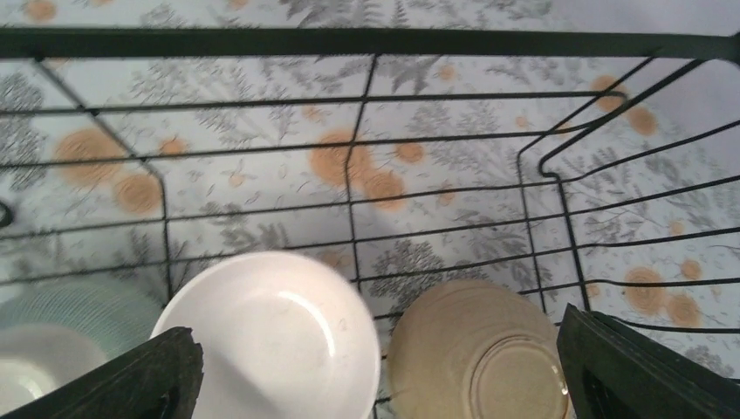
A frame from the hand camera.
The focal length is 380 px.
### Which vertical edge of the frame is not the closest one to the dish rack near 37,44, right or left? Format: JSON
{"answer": "right"}

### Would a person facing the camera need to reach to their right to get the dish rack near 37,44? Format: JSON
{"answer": "yes"}

